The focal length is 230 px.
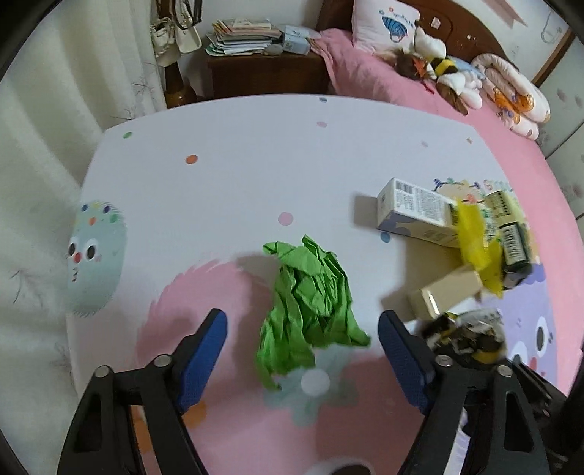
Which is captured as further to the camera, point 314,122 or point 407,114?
point 407,114

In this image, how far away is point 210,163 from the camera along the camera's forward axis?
0.22 metres

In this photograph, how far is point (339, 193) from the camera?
8.70 inches

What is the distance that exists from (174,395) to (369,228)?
0.20 m

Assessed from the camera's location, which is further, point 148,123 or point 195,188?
point 148,123

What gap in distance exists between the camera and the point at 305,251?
0.519ft

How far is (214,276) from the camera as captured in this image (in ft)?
0.57

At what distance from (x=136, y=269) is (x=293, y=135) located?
211mm

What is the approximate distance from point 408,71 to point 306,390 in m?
1.03

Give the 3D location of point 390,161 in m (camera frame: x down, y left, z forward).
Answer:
(-0.092, -0.116, 0.252)

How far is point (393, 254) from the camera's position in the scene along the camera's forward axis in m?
0.20

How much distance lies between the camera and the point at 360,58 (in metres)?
0.68

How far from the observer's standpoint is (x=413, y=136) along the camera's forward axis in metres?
0.28

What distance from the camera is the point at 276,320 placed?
0.462 ft

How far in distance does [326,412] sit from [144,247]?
0.20 meters

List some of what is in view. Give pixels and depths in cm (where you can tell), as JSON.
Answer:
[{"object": "counter", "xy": [235, 175], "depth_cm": 21.6}, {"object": "dark nightstand", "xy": [265, 73], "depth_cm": 76.7}, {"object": "crumpled green paper", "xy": [309, 304], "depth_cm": 14.0}, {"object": "pillow", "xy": [383, 23]}]

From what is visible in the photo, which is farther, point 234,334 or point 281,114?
point 281,114

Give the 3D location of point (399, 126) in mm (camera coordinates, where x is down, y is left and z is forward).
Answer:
(-165, -154, 290)
